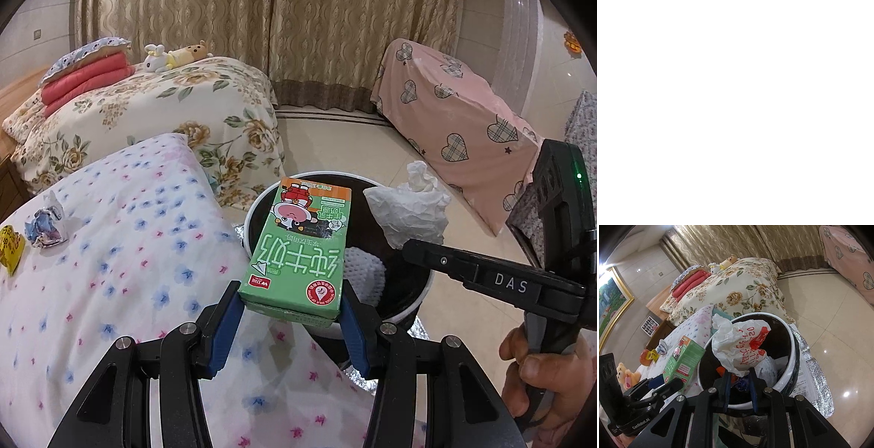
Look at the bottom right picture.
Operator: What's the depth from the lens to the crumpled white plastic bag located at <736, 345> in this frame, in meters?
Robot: 0.099
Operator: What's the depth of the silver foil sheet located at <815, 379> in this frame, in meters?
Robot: 0.284
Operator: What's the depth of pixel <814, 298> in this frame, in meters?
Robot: 0.778
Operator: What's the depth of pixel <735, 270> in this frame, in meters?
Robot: 0.723
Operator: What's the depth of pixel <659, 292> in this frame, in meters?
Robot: 1.389
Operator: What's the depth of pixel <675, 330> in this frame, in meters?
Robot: 0.440
